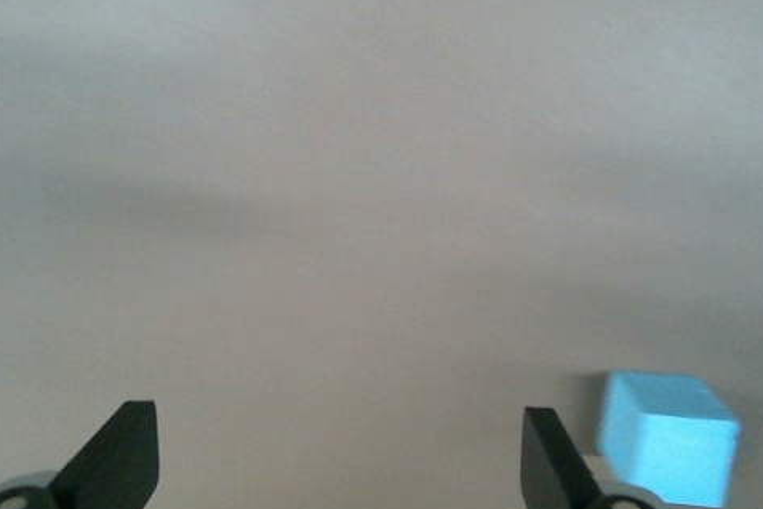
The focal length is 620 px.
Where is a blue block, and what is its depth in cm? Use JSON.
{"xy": [667, 436], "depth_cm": 37.2}
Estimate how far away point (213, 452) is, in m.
0.46
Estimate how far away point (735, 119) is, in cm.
38.6
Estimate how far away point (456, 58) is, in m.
0.39
